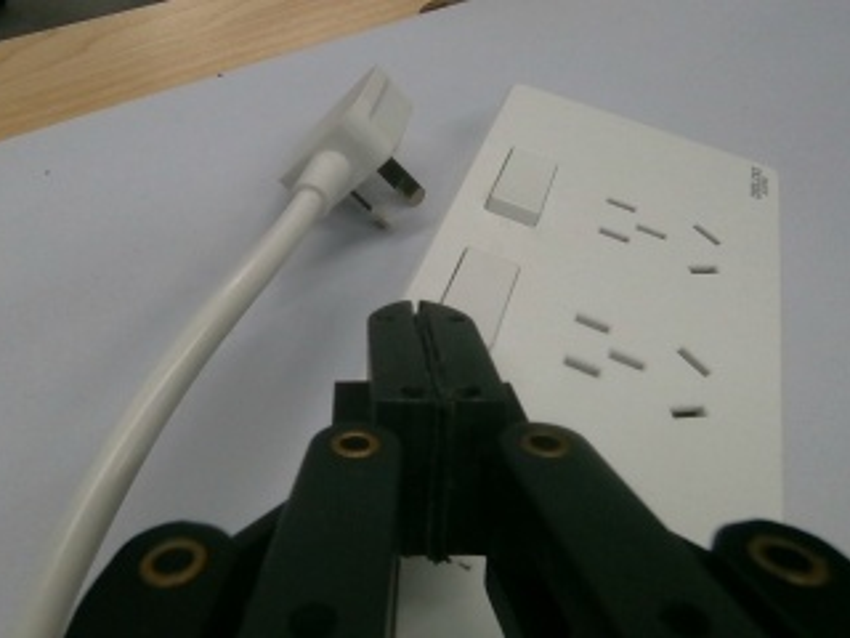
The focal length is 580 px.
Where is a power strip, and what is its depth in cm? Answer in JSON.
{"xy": [641, 307], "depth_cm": 13.6}
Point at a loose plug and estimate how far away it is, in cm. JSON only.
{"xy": [357, 142], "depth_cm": 14.8}
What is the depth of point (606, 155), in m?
0.17
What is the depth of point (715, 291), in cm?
14.1
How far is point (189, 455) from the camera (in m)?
0.13
